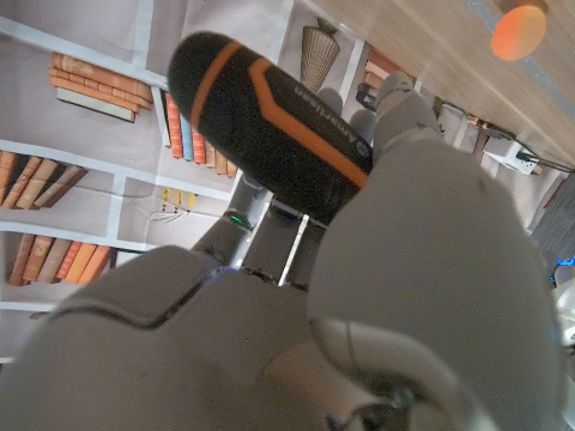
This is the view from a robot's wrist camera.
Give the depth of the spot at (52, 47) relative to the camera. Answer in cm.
39.6 cm
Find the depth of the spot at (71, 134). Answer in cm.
44.3 cm
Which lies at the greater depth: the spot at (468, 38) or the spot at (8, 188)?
the spot at (8, 188)
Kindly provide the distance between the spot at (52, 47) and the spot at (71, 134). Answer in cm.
11.0 cm
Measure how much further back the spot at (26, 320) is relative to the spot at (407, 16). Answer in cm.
17.7 cm
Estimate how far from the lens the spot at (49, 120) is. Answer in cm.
42.9 cm
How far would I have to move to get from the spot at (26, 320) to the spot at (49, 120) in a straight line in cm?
37.0 cm
